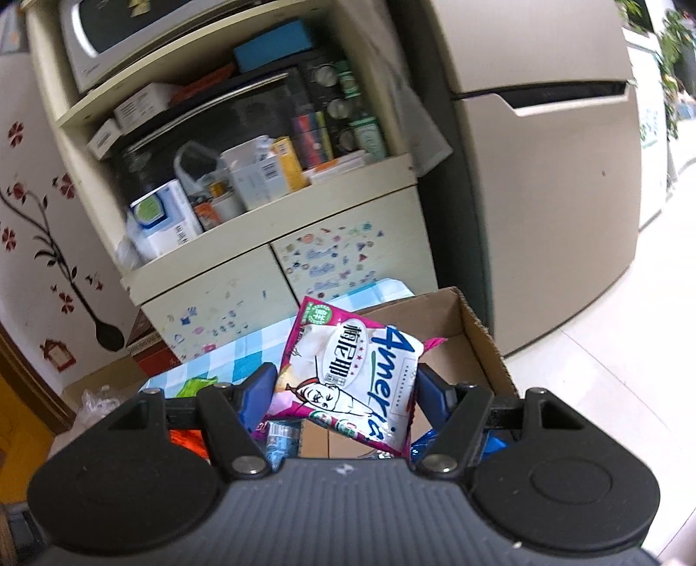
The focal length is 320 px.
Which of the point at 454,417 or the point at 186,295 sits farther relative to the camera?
the point at 186,295

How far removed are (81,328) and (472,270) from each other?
1.32 meters

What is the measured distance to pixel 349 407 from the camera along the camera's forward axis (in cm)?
11.9

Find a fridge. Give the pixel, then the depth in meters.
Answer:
(543, 196), 0.477 meters

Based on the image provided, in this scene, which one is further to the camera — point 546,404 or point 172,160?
point 172,160

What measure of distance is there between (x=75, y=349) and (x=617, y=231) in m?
1.86

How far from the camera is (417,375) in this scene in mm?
126

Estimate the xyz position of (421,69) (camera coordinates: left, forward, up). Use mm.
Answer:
(-131, 443, 378)

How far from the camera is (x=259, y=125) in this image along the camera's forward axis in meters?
0.50

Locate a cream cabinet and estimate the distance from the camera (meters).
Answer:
(275, 273), 0.538 meters

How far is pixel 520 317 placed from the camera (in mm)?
605

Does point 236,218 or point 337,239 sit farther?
point 337,239

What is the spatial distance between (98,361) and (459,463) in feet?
4.66

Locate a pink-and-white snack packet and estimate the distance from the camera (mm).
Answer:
(352, 379), 124 mm

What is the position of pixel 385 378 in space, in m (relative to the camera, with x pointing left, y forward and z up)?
(-0.016, 0.125, -0.034)

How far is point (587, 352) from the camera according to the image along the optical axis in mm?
584

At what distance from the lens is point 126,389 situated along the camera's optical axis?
3.496ft

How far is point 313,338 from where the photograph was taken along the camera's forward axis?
0.13m

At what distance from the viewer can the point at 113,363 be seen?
1.03 m

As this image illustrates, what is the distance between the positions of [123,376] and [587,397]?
1509 millimetres
